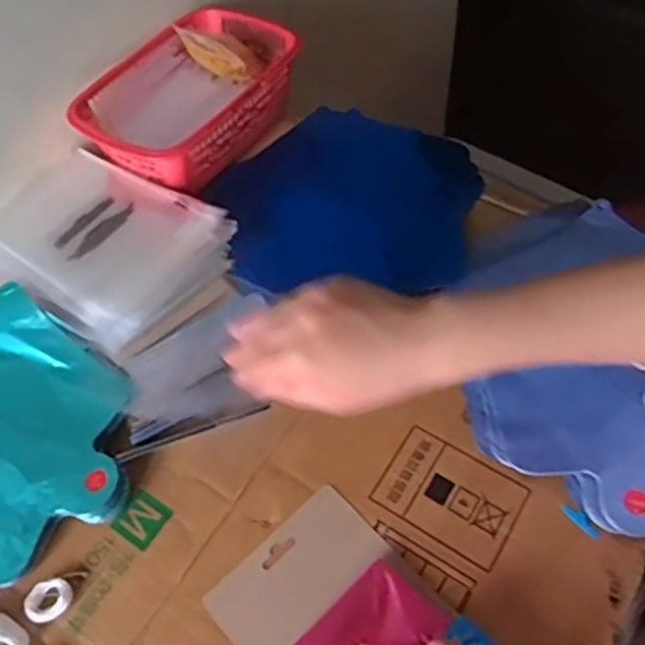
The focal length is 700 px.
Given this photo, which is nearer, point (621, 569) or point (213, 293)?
point (621, 569)

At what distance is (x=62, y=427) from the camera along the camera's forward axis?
52.2 cm

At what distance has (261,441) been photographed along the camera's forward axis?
1.682 ft

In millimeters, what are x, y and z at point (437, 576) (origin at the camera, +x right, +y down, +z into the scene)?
(75, 166, 469)

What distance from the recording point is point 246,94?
0.63m

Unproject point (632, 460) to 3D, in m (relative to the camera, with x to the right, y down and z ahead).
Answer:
(0.214, 0.095, 0.498)

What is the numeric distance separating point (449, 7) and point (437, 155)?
86.2cm

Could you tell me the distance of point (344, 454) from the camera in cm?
51.2

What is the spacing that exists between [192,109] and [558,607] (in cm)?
56.4

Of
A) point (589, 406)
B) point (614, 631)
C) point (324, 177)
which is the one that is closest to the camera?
point (614, 631)

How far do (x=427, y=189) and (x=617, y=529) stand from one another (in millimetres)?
328

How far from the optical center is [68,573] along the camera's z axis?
47.5cm

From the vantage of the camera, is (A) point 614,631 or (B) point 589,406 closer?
(A) point 614,631

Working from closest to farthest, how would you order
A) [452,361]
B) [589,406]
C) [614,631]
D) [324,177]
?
[452,361]
[614,631]
[589,406]
[324,177]

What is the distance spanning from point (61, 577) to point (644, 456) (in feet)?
1.33

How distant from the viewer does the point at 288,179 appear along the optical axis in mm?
705

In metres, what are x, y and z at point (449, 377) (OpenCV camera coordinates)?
(0.071, 0.031, 0.400)

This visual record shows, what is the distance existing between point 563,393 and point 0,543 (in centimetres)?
41.1

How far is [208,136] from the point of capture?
2.032 feet

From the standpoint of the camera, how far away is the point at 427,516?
0.49 metres

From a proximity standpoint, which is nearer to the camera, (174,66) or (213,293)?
(213,293)

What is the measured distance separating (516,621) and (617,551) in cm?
8.4

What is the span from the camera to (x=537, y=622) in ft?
1.49
